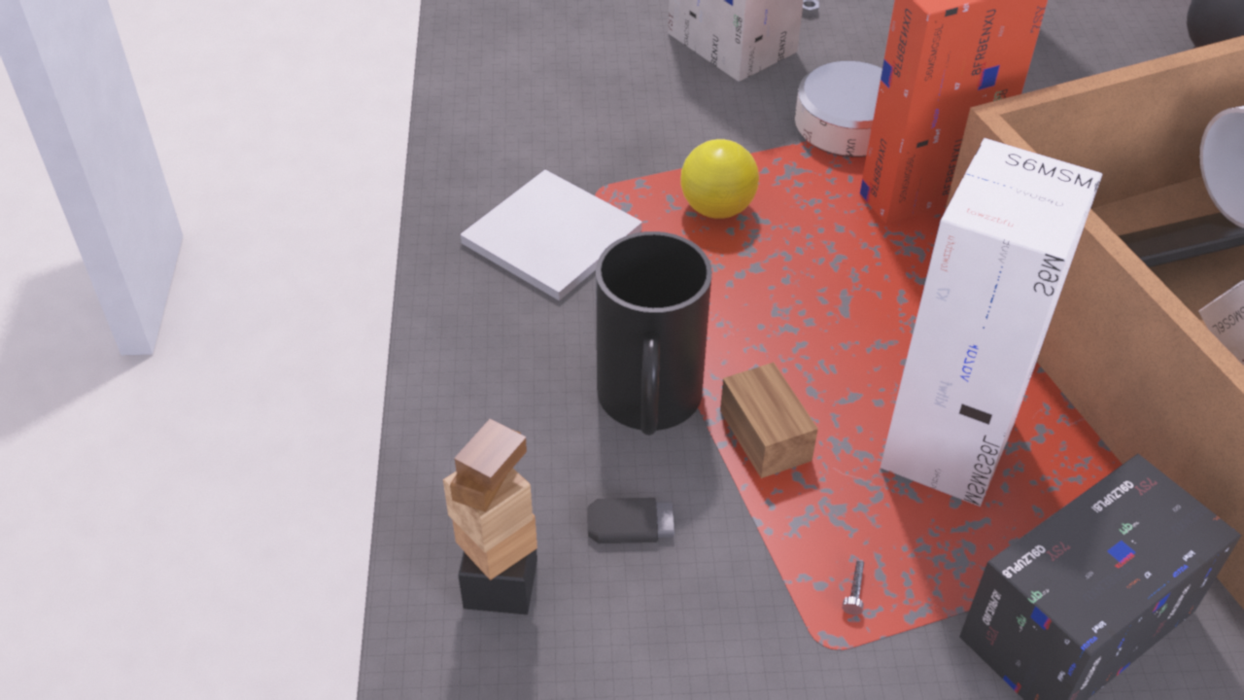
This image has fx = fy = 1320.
Operator: From this vantage point, how far off is the nut at x=810, y=8?
Robot: Approx. 1.147 metres.
Operator: What is the depth value of pixel x=742, y=64?
Robot: Approx. 1.077 metres.
Operator: Which one is closer to the lens, the mug at x=651, y=332 or the tile at x=549, y=233, in this image?
Robot: The mug.
Operator: What is the depth value of the plug at x=630, y=520?
Robot: Approx. 0.778 metres.
Operator: Out of pixel x=891, y=34 and pixel x=277, y=661, which is closer in?
Robot: Pixel x=891, y=34.
Operator: Can you tell me which is farther away, pixel x=288, y=553 or pixel x=595, y=659?
Robot: Pixel x=288, y=553.
